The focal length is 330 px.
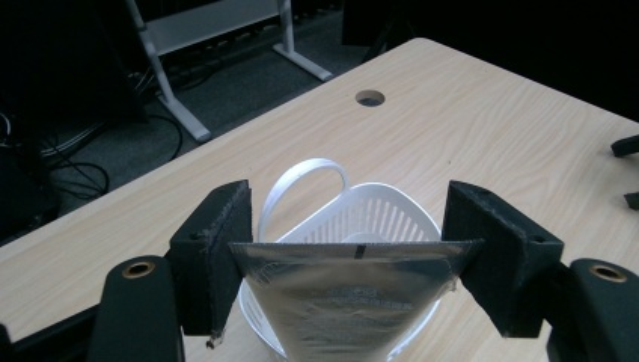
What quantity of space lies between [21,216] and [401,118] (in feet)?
4.435

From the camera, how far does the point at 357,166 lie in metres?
0.443

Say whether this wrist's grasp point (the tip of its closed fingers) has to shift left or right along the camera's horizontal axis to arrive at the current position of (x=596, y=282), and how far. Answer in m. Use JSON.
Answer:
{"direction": "right", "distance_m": 0.041}

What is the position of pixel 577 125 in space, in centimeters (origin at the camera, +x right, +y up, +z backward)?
(39.3, 8.4, -49.4)

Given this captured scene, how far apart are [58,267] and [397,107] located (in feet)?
1.622

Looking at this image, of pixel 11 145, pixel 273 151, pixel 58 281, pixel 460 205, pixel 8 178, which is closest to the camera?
pixel 460 205

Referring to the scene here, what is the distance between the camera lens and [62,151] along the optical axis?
143.2 centimetres

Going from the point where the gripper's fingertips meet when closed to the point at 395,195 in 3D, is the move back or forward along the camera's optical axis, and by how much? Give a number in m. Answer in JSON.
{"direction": "forward", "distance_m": 0.171}

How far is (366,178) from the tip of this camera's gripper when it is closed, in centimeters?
32.0

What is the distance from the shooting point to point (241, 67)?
1900 mm

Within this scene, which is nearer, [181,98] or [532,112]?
[532,112]

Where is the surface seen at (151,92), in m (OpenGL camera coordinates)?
(-0.891, 0.469, -1.724)

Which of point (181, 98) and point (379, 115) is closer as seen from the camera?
point (379, 115)

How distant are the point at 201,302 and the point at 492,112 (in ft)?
1.827

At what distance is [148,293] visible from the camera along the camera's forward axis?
5.8cm

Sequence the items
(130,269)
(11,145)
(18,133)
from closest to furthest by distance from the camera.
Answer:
1. (130,269)
2. (11,145)
3. (18,133)

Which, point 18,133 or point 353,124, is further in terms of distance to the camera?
point 18,133

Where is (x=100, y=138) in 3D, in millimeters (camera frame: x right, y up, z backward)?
(-1023, 202, -1513)

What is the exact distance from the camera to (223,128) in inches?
60.43

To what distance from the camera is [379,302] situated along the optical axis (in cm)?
7.6

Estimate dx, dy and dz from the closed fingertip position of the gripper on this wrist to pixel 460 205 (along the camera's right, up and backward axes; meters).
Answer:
(0.031, 0.000, 0.019)

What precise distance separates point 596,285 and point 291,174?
0.586 feet

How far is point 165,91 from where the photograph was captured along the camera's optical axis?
5.107 feet

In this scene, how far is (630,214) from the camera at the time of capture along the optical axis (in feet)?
1.265

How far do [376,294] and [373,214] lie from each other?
0.240 metres

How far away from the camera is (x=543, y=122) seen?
1.642 feet

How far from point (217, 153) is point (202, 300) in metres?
0.420
